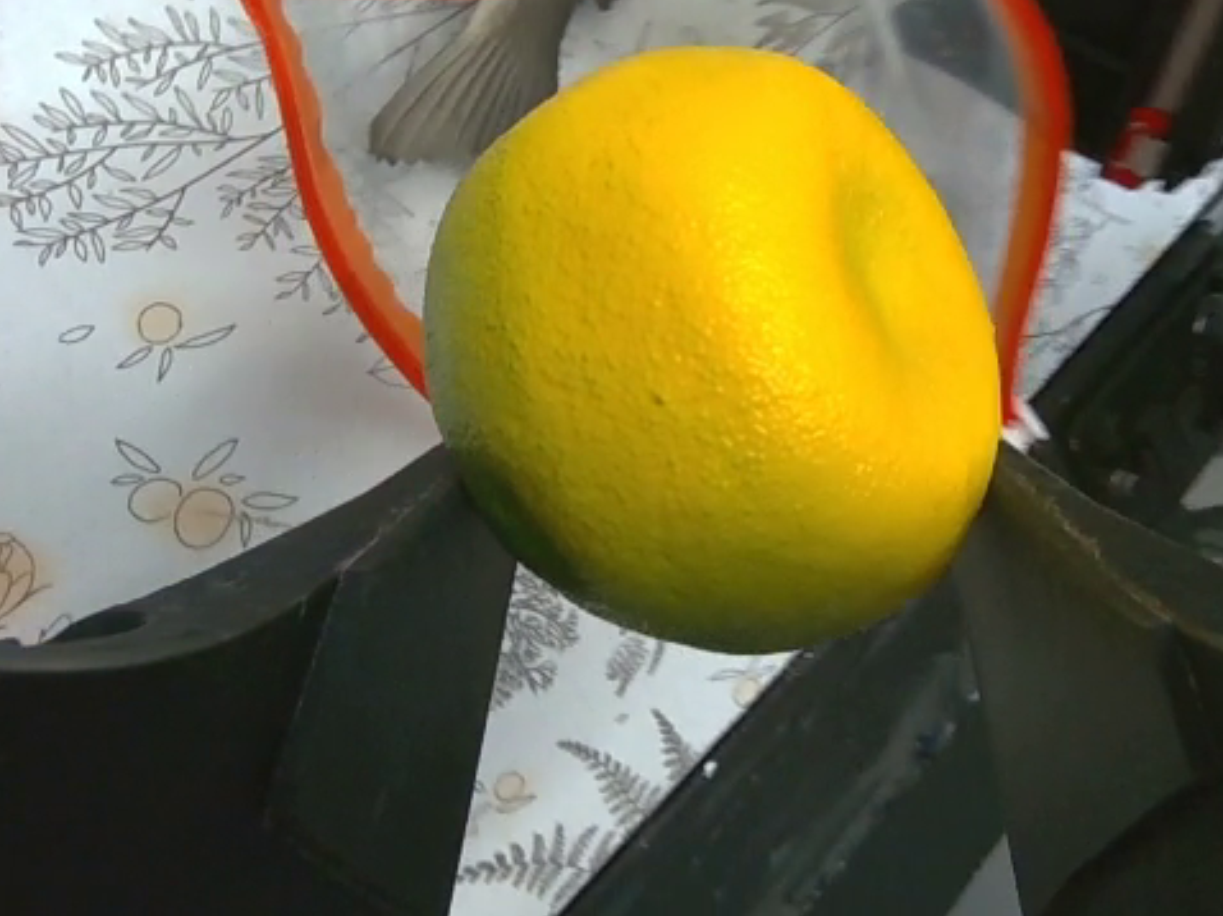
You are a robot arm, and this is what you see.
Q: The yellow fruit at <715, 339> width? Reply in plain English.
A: A grasp on the yellow fruit at <715, 339> requires a jaw opening of about 6.6 cm.
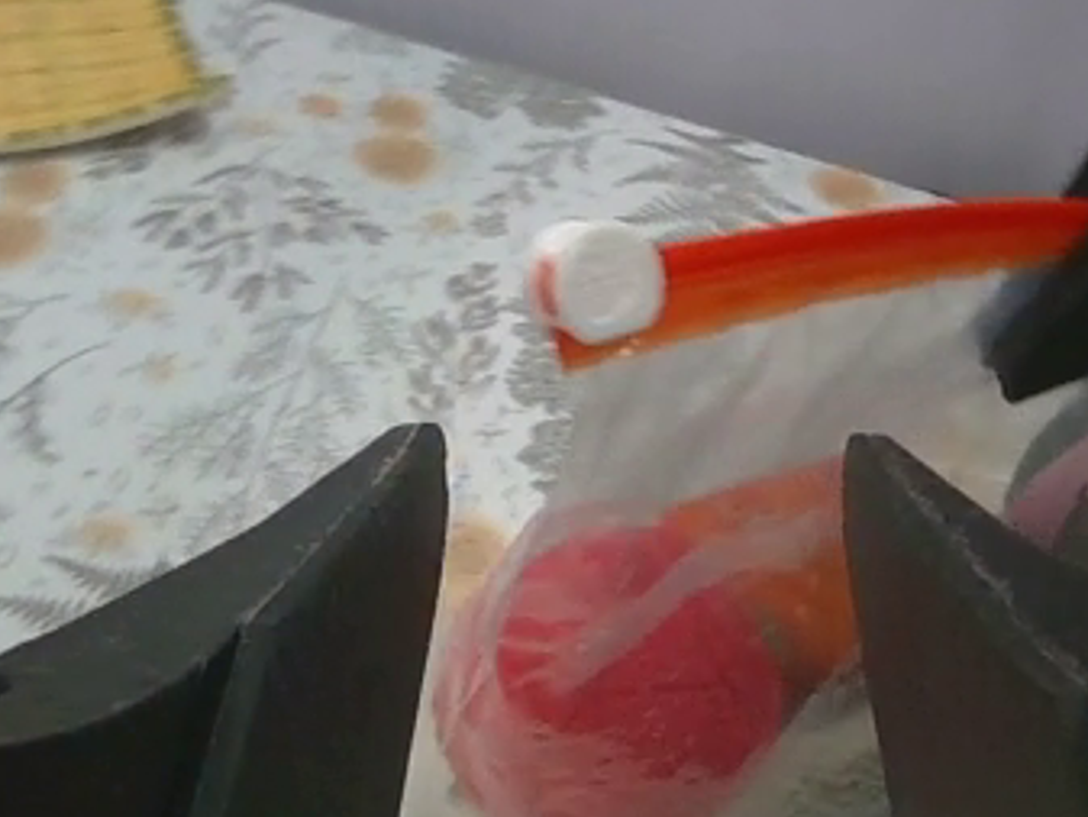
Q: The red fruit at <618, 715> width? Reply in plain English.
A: A grasp on the red fruit at <618, 715> requires a jaw opening of about 6.2 cm.
